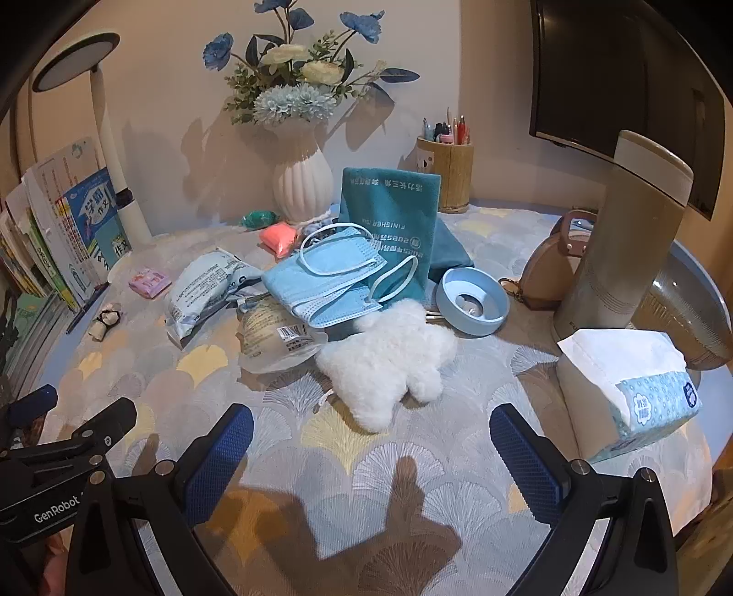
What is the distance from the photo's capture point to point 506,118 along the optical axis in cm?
36.7

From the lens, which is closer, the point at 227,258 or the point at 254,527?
the point at 254,527

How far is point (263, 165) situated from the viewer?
411 millimetres

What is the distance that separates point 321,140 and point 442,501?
500 millimetres

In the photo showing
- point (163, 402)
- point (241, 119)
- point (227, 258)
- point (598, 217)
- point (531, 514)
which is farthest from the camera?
point (241, 119)

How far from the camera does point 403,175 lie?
21.0 centimetres

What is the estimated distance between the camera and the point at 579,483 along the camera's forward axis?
0.173ft

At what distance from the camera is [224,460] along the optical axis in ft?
0.254

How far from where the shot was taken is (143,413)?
0.602 feet

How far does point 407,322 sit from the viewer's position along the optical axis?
0.648ft

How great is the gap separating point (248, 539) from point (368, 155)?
0.520 metres

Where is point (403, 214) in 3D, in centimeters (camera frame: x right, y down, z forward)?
(2.9, -9.1, 22.3)

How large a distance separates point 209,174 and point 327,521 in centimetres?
53.9

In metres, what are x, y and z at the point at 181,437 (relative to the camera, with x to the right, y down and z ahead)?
(-0.147, 0.088, 0.172)

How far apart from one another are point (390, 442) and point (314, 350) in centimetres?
8.0

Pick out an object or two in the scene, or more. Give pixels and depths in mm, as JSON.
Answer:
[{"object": "blue face masks", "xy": [330, 279], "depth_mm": 206}]

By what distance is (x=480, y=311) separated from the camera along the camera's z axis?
0.828 ft
